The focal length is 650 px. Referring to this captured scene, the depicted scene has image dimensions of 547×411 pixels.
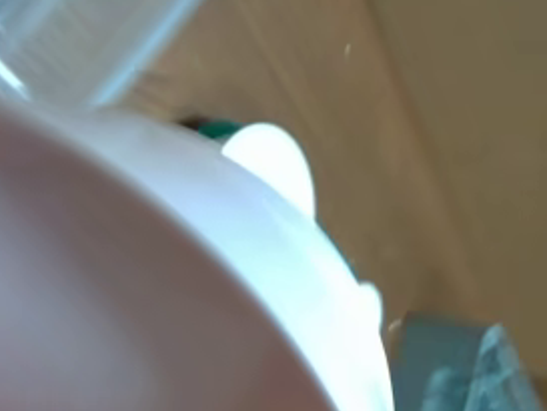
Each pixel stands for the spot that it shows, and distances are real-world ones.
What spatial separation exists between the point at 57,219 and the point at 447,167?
2.402 feet

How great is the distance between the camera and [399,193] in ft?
2.322

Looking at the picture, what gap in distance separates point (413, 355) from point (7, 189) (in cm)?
66.3

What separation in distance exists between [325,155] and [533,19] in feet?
0.758

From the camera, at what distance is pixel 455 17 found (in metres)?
0.618

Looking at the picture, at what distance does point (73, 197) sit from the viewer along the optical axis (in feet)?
0.379

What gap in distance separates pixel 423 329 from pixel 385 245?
0.417 ft

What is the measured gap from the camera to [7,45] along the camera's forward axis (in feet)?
1.167

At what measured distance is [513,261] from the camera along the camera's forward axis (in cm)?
90.4

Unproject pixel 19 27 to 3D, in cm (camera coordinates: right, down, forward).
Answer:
(-12.5, -8.9, 36.0)

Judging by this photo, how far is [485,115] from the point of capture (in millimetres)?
701

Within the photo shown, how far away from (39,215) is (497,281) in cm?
93.8

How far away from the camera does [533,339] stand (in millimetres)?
1068

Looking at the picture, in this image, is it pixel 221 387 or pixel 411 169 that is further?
pixel 411 169

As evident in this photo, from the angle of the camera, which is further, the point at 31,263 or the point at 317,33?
the point at 317,33

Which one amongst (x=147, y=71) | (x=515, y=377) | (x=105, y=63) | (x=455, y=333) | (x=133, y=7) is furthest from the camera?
(x=515, y=377)

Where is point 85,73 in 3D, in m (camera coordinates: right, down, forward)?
(-0.074, -0.053, 0.285)

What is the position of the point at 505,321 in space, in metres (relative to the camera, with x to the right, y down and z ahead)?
(0.391, 0.196, 1.043)

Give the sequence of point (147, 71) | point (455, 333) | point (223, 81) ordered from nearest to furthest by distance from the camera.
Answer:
point (147, 71) < point (223, 81) < point (455, 333)

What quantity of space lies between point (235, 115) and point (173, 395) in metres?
0.381

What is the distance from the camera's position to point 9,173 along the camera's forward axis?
116 mm

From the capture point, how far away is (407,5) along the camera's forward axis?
2.077ft

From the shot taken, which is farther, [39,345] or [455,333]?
[455,333]
